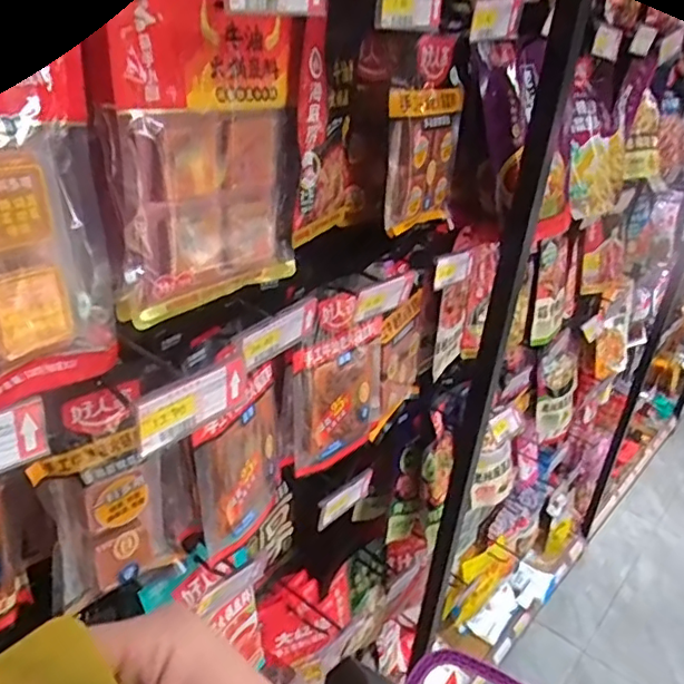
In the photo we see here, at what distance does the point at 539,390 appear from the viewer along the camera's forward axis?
1.43 meters

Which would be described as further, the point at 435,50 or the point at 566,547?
the point at 566,547

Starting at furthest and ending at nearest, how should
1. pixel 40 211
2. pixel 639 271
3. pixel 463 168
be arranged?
1. pixel 639 271
2. pixel 463 168
3. pixel 40 211

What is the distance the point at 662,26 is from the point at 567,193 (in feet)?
1.46

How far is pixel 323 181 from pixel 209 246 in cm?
16.5

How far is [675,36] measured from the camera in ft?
3.79

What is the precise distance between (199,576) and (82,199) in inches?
18.93

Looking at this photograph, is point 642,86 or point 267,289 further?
point 642,86

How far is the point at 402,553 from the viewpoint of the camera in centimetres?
122.1

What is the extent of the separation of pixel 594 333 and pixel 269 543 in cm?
79.3

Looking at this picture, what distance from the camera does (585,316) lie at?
1.56m

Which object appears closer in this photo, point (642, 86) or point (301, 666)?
point (301, 666)

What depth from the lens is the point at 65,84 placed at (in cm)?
40.1

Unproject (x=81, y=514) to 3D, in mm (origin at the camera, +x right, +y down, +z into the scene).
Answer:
(-231, 153, 556)

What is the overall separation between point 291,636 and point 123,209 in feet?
2.63

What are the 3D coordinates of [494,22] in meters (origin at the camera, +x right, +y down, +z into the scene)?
(0.163, -0.342, 0.672)

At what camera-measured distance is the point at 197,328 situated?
0.64 meters

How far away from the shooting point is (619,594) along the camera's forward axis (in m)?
1.95

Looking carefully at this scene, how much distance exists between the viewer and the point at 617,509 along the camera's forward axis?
7.652 feet

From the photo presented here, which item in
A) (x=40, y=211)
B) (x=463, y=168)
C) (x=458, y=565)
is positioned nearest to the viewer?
(x=40, y=211)

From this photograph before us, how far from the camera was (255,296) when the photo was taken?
2.331ft

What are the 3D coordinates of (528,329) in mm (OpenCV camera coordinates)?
(362, -25, 1215)

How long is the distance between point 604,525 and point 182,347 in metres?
2.15
